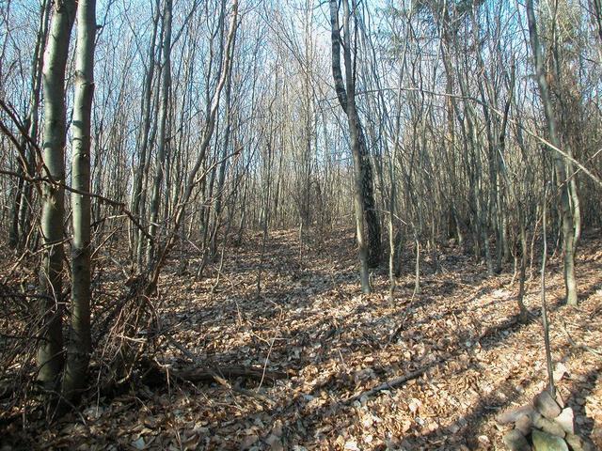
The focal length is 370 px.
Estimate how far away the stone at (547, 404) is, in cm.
293.6
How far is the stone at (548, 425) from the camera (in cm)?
279.1
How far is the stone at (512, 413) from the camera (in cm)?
296.1
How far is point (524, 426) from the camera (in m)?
2.861
